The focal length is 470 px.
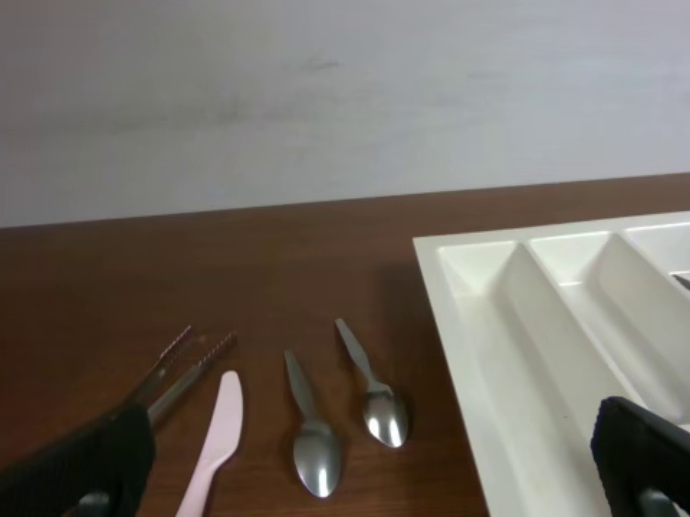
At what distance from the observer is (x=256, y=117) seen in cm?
57.4

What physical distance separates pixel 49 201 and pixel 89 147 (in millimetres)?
100

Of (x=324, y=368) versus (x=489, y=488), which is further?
(x=324, y=368)

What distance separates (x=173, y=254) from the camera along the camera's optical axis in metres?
0.54

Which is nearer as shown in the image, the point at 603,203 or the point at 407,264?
the point at 407,264

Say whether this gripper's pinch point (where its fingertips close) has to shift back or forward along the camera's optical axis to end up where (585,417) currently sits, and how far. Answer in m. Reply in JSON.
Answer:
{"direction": "forward", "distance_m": 0.179}

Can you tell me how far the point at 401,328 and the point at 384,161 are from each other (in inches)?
11.05

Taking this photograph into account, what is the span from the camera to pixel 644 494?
0.08m

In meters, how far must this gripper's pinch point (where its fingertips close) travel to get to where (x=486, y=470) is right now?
0.14

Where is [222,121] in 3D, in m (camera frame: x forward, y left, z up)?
(0.577, 0.148, 0.167)

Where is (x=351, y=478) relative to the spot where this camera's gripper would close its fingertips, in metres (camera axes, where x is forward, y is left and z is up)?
(0.176, 0.002, -0.095)

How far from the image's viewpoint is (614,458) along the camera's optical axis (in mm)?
85

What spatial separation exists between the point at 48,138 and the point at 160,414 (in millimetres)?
431

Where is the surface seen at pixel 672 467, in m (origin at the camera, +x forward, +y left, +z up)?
(0.068, -0.051, -0.032)

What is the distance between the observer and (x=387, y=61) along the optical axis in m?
0.54

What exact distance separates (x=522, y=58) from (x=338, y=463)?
1.603 feet

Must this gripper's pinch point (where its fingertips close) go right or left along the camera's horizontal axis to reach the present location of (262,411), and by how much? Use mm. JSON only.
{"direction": "left", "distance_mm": 62}

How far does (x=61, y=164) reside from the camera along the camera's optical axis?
60.5cm

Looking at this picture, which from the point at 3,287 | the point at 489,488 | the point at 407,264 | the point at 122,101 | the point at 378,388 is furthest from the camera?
the point at 122,101

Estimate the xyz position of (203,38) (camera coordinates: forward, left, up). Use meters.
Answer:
(0.534, 0.158, 0.248)

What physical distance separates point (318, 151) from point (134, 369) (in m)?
0.34

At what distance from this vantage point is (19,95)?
1.862ft

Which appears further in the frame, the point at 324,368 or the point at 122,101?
the point at 122,101

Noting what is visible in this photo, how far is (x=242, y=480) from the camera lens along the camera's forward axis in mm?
279

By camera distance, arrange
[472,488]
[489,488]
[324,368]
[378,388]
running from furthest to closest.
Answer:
[324,368] → [378,388] → [472,488] → [489,488]

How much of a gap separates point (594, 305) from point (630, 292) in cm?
3.2

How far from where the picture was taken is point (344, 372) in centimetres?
34.8
